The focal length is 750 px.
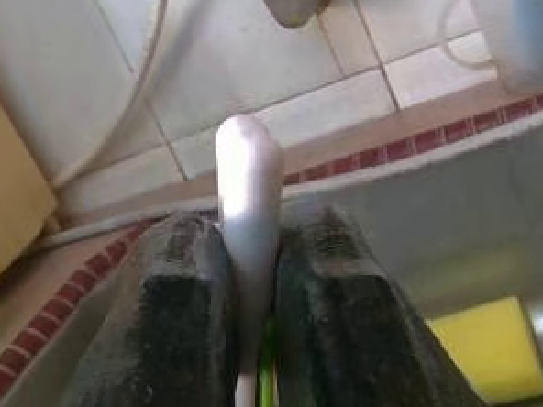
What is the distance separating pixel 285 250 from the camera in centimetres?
8.8

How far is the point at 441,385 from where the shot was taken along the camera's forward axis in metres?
0.065

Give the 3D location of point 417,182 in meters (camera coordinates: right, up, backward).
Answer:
(0.092, 0.014, -0.488)

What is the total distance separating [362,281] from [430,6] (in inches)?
19.14

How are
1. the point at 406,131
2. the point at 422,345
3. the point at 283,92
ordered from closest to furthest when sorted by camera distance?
the point at 422,345 < the point at 406,131 < the point at 283,92

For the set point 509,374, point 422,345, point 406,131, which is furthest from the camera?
point 406,131

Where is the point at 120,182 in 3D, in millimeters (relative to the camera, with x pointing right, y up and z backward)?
(-137, 19, -655)

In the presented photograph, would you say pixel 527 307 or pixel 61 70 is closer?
pixel 527 307

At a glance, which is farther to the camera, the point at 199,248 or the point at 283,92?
the point at 283,92

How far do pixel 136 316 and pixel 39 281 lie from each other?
0.522m

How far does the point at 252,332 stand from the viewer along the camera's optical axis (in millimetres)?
91

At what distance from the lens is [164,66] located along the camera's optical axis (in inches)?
23.41

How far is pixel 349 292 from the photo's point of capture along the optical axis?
7.3cm

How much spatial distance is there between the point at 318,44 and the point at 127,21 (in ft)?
0.510

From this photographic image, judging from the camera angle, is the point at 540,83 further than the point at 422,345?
Yes

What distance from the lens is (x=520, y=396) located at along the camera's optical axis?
466 millimetres

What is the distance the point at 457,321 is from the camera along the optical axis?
51.1 centimetres

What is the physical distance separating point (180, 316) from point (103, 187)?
0.610 meters

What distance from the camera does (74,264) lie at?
567mm

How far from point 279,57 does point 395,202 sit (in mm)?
152

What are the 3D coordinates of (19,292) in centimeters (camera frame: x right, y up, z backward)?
(-19.6, -6.9, -55.6)

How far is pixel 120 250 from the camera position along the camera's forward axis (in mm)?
559
